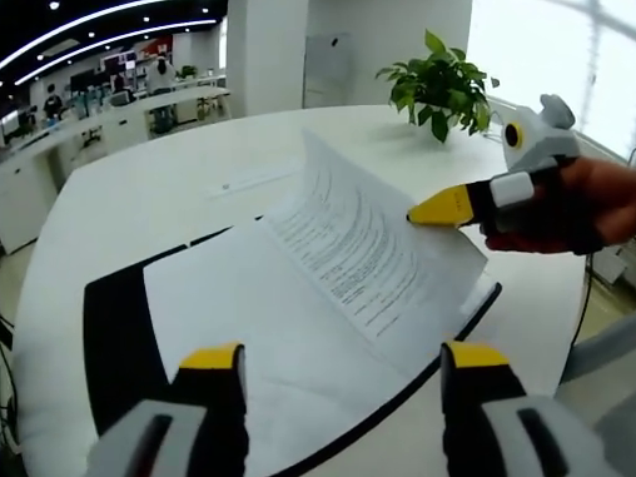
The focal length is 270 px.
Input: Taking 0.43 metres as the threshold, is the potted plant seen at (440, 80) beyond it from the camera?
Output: yes
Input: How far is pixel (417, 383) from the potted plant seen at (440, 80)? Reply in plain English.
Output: They're about 0.834 metres apart.
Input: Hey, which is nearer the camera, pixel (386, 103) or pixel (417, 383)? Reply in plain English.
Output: Pixel (417, 383) is nearer.
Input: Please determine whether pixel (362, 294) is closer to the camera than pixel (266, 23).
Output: yes
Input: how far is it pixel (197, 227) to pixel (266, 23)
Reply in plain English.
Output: Straight line: 2.731 metres.
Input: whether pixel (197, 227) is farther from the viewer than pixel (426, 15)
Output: no
